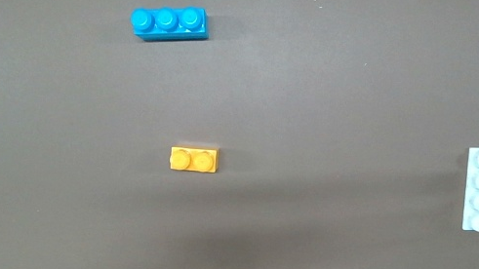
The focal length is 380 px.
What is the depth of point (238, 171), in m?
0.565
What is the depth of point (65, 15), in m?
0.529
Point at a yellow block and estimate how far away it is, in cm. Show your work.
Position in the image: (186, 159)
Edges: (170, 158), (217, 160)
Size in pixels = √((217 − 170)² + (160 − 158)²) = 47 px
Physical size ≈ 6.3 cm
Depth = focal length × physical size / size in pixels = 380 × 6.3 / 47 = 50.9 cm
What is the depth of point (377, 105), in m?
0.551
